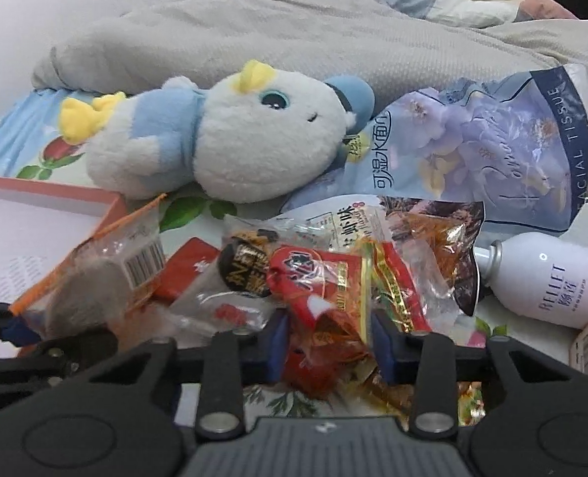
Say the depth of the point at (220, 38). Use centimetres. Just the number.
43
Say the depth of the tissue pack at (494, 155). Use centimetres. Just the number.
24
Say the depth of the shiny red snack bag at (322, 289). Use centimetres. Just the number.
15
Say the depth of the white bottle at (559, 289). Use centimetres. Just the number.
19
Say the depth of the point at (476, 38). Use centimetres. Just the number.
48
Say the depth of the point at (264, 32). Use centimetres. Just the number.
45
